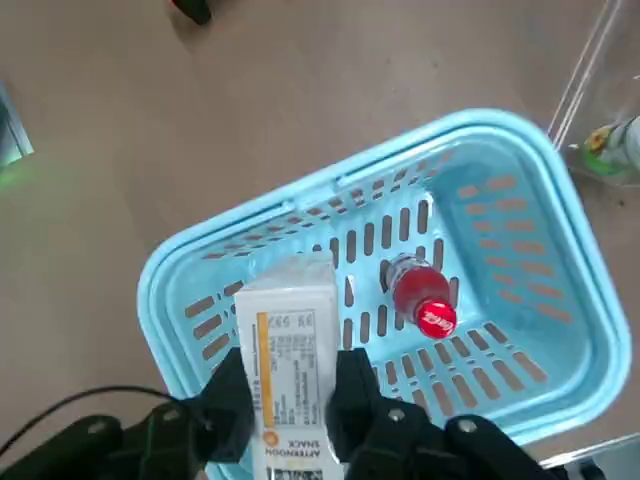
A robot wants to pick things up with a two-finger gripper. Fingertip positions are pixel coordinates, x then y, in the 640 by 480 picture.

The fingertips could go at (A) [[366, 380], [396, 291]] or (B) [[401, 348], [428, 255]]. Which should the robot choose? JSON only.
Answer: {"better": "B", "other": "slips"}

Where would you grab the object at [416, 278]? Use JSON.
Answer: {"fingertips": [[396, 320], [455, 280]]}

